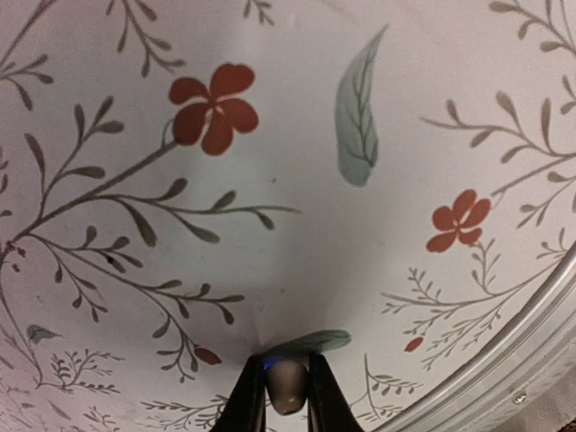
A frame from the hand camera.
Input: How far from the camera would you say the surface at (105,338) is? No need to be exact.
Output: 9 centimeters
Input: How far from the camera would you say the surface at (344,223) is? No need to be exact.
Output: 7 centimeters
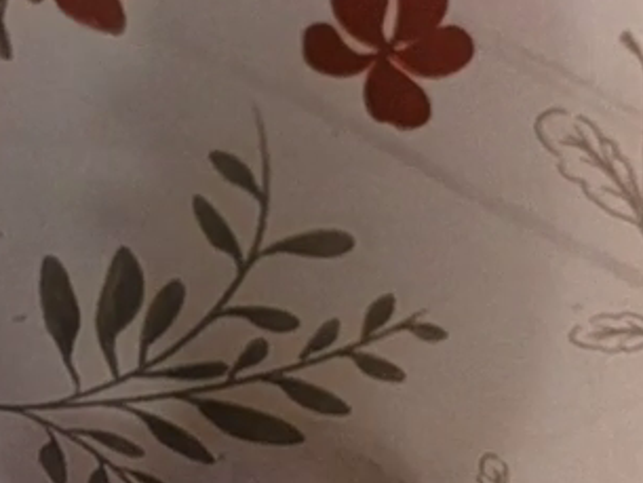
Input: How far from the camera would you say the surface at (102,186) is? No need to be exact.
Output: 8 centimeters
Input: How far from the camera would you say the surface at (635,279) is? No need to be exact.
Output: 8 centimeters
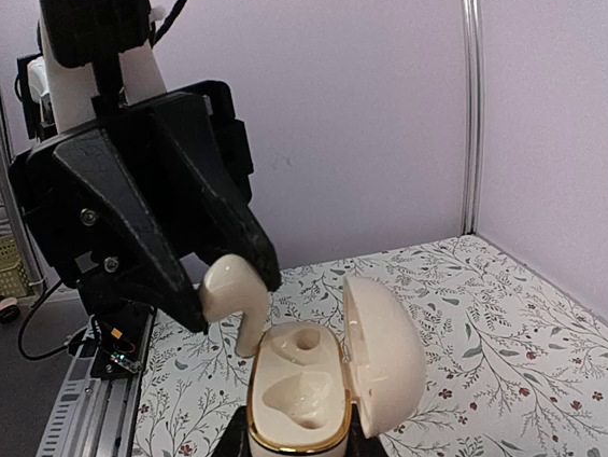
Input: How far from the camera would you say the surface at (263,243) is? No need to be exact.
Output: 9 centimeters
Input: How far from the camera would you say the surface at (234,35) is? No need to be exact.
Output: 61 centimeters
